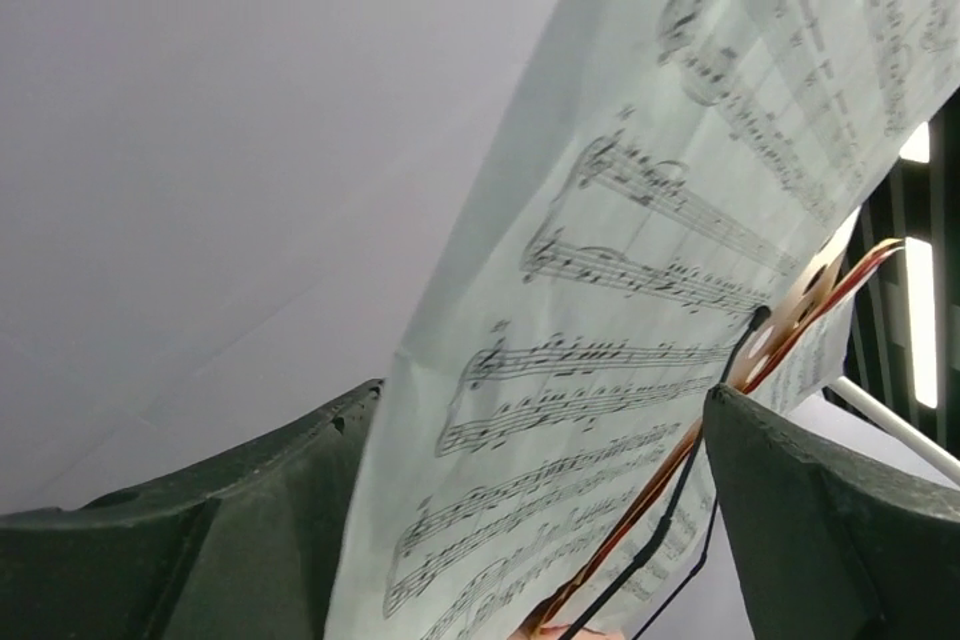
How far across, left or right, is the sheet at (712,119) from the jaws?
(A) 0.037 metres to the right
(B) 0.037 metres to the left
A
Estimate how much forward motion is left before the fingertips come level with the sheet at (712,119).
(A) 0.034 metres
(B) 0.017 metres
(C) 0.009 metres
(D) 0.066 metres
A
